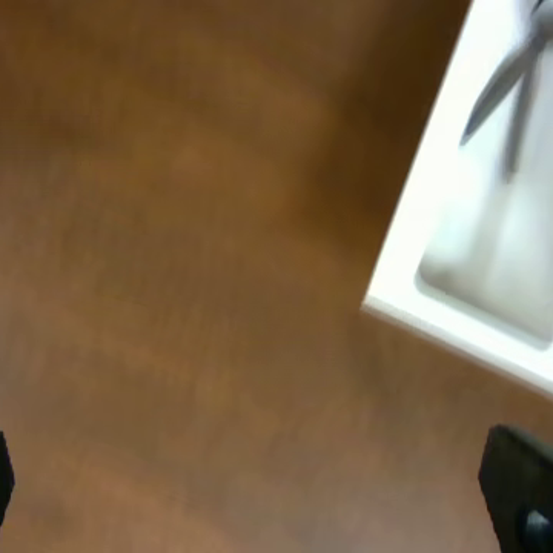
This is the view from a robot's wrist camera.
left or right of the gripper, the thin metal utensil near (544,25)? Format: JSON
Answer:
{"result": "right"}
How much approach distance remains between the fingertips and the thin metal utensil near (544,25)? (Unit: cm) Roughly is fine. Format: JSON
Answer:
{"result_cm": 27}
